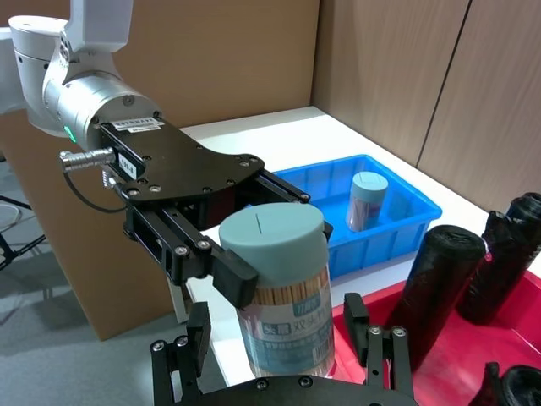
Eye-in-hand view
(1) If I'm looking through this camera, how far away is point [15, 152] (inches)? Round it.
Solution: Approx. 25 in
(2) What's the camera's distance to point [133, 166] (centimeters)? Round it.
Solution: Approx. 19 cm
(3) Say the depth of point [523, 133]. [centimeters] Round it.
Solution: Approx. 48 cm
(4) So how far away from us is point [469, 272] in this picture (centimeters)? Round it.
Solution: Approx. 26 cm
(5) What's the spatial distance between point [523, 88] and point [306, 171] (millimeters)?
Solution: Approx. 328 mm
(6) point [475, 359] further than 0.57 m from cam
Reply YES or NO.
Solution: NO
